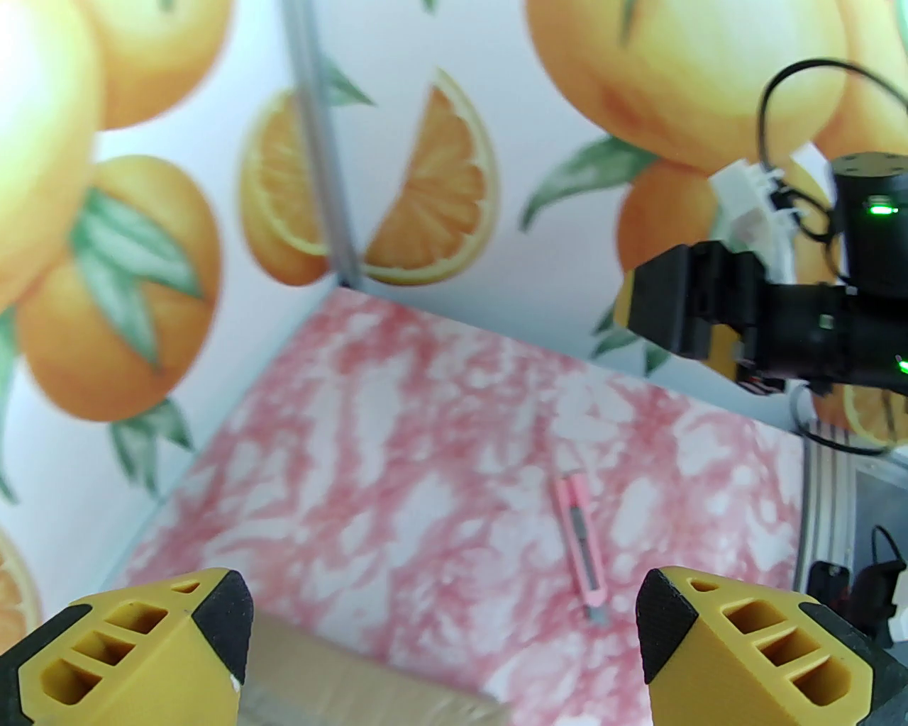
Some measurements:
### How far off are the gripper fingertips from the pink utility knife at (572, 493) in cm? A rough figure will do. Leave out the unit.
42

